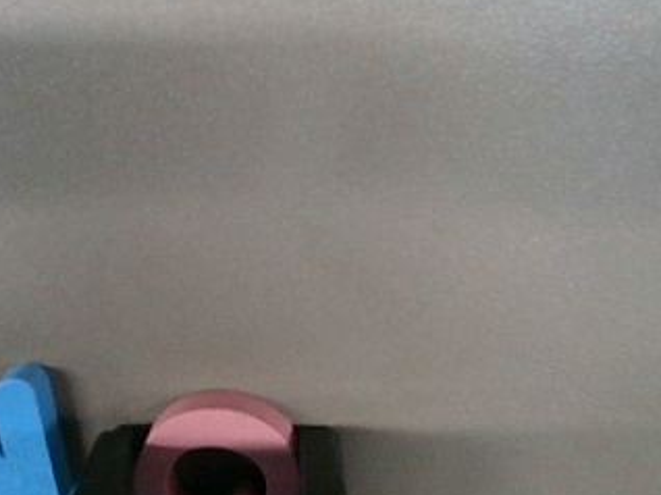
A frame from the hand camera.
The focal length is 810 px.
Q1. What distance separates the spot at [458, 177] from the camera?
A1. The distance between the lens and the spot at [458, 177] is 0.14 meters.

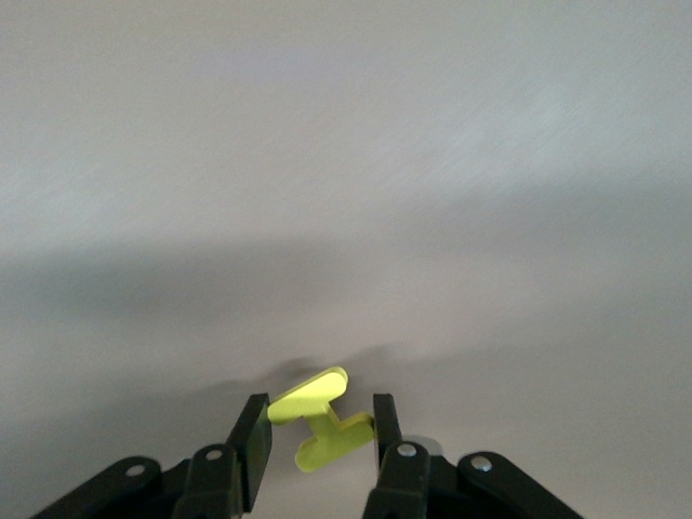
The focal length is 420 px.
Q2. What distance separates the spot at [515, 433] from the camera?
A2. The distance between the lens and the spot at [515, 433] is 0.19 meters.

